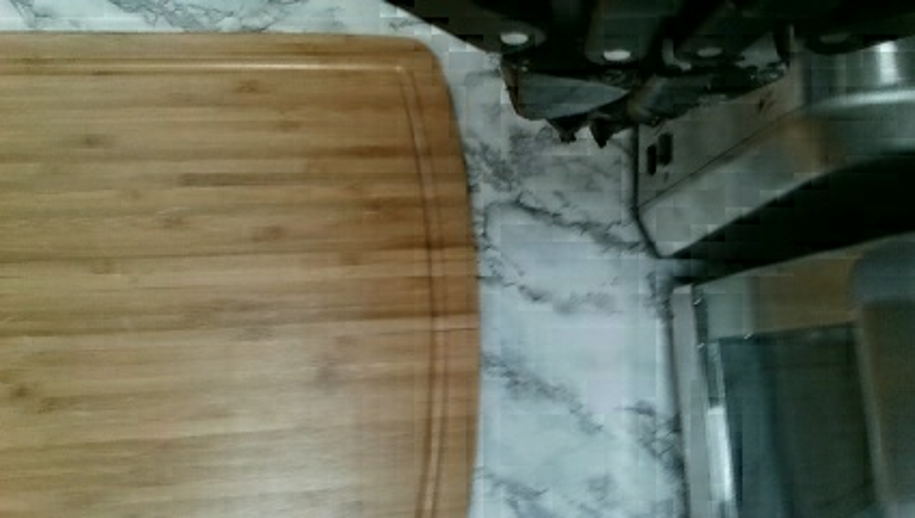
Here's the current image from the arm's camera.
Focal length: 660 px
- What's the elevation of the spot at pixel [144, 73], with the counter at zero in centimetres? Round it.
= 2
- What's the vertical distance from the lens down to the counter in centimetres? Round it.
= 37
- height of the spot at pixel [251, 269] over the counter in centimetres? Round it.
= 2
